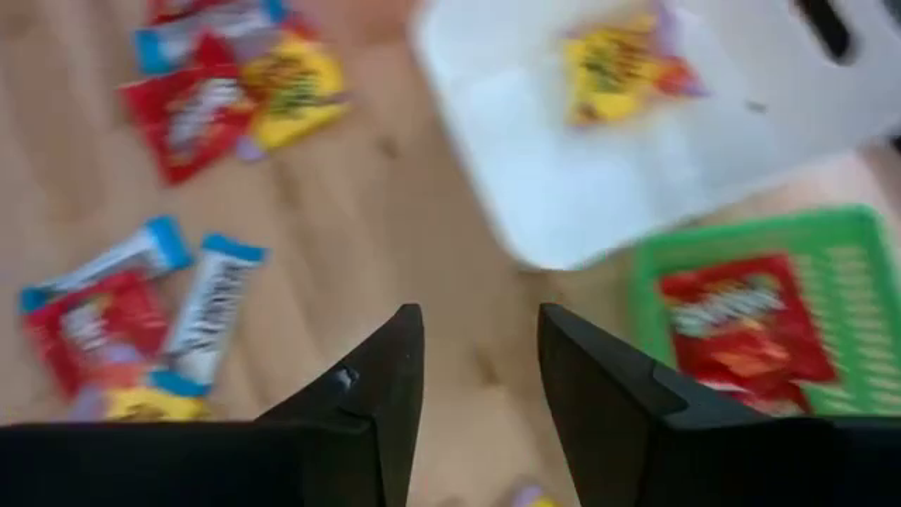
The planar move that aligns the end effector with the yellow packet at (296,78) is 4.0 in to the left and 2.2 in up.
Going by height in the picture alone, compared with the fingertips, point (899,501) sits lower.
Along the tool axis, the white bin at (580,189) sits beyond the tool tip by 6.6 in.
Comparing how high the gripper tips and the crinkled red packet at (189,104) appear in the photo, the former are lower.
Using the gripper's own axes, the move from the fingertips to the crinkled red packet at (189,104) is 6.5 in to the left, 1.7 in up and 7.4 in forward.
